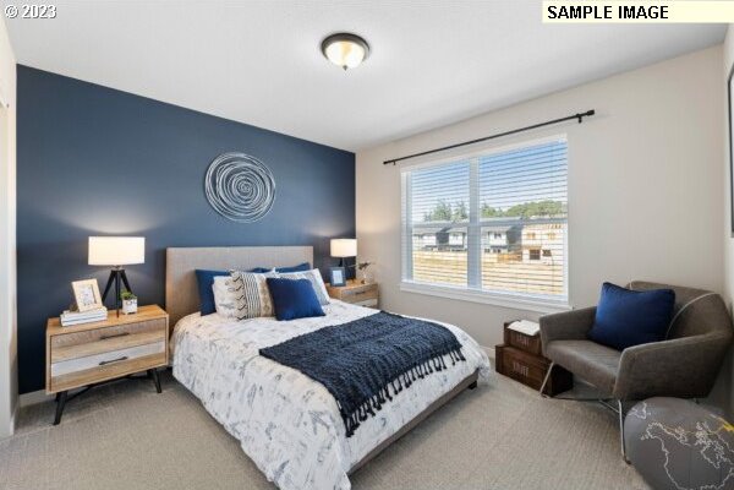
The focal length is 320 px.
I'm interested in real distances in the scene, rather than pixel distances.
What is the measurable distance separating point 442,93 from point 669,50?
5.03 feet

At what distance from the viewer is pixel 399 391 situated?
188 cm

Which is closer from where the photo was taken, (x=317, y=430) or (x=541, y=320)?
(x=317, y=430)

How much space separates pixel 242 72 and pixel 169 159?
1192 mm

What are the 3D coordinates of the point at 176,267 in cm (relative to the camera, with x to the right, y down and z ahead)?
(-175, 21, 297)

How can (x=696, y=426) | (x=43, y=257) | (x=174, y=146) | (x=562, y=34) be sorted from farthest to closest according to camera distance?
1. (x=174, y=146)
2. (x=43, y=257)
3. (x=562, y=34)
4. (x=696, y=426)

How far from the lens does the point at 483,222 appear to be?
3404 millimetres

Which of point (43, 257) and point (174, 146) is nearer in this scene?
point (43, 257)

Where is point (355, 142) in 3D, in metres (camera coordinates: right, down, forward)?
(-0.15, -1.33, 4.21)

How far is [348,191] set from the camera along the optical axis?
460cm

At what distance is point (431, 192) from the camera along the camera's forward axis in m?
3.86

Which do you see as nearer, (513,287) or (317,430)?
(317,430)

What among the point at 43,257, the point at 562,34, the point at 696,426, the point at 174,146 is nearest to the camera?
the point at 696,426

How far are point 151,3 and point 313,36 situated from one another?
0.88 meters

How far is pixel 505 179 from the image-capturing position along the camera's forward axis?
3213 millimetres

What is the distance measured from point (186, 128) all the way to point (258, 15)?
1711mm

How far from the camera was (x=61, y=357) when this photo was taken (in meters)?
2.12

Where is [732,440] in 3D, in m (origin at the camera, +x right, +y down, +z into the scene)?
(1.58, 0.84, 1.40)

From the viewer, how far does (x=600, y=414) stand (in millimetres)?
2199

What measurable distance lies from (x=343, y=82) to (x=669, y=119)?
241 centimetres

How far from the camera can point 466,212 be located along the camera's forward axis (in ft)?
11.6

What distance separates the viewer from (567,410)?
226 centimetres

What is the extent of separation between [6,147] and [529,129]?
3886mm
